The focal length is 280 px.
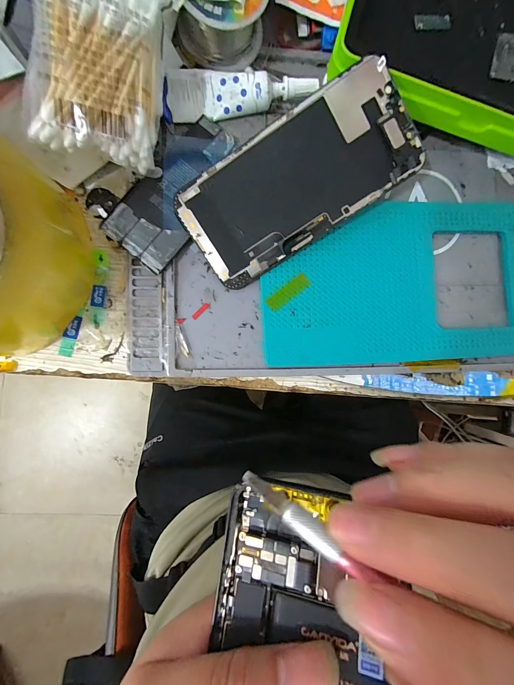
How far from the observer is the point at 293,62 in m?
0.196

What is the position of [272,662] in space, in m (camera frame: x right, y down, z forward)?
(0.005, 0.111, 0.098)

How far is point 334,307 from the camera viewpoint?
189 mm

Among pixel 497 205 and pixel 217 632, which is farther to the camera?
pixel 497 205

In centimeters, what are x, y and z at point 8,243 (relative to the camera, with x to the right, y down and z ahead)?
(-12.0, -4.8, 13.5)

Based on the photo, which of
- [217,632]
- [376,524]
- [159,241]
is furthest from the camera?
[159,241]

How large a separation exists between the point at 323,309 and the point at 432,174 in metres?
0.131

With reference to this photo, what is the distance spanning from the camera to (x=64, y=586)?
871mm

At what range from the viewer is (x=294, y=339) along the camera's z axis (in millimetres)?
186

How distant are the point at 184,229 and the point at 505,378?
0.253 metres

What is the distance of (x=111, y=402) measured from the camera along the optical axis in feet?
2.962

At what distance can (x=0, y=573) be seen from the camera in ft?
2.731

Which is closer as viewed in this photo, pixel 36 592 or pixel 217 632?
pixel 217 632

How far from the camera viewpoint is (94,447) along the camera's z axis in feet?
2.869

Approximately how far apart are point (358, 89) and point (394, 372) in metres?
0.172

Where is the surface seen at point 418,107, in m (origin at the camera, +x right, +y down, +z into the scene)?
(0.098, -0.144, 0.172)

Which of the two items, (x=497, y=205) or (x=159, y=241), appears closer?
(x=159, y=241)

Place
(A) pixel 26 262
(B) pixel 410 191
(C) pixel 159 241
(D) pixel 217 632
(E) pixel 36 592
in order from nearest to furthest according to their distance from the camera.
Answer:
1. (D) pixel 217 632
2. (A) pixel 26 262
3. (C) pixel 159 241
4. (B) pixel 410 191
5. (E) pixel 36 592

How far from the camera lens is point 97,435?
88.2 centimetres

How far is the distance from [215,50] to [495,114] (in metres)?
0.178

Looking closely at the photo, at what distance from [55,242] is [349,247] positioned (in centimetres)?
17.9

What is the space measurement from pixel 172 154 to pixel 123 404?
890 millimetres

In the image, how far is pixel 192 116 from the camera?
185 millimetres
